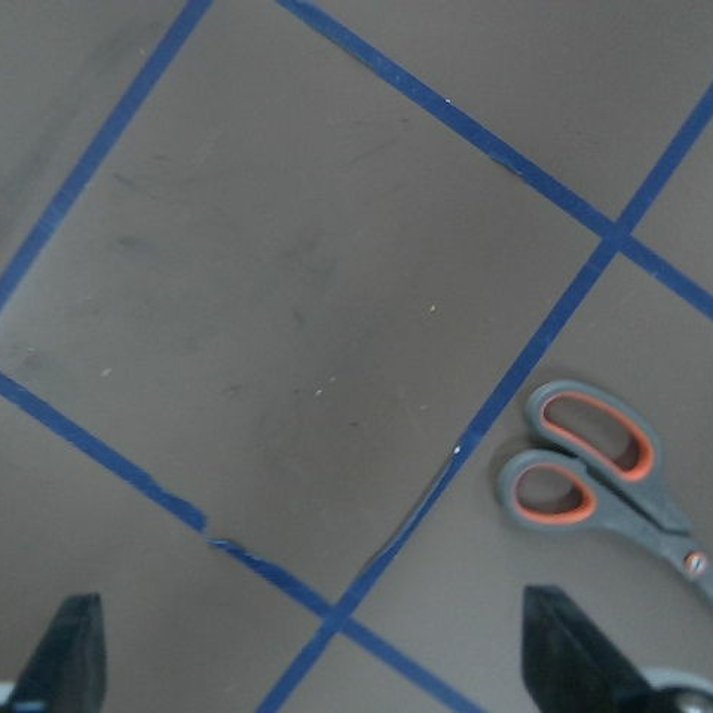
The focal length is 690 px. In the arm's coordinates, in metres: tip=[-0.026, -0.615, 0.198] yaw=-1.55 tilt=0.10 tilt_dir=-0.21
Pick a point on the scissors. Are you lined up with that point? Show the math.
Scissors: at (615, 496)
Spot straight below the gripper: (276, 466)
Gap right in the picture ~ 0.174 m
Gap up in the picture ~ -0.020 m
Picture right, in the arm's axes = (cos(yaw), sin(yaw)) = (cos(-1.55), sin(-1.55)) = (0.021, -1.000)
Picture up, in the arm's axes = (-sin(yaw), cos(yaw)) = (1.000, 0.021)
Move = gap right * picture right + gap up * picture up = 0.174 * (0.021, -1.000) + (-0.020) * (1.000, 0.021) = (-0.016, -0.174) m
Goal = tip + move = (-0.026, -0.615) + (-0.016, -0.174) = (-0.042, -0.789) m
Distance to move = sqrt((-0.016)**2 + (-0.174)**2) = 0.175 m
Lined up (within 0.02 m)? 0.175 >= 0.02, so no
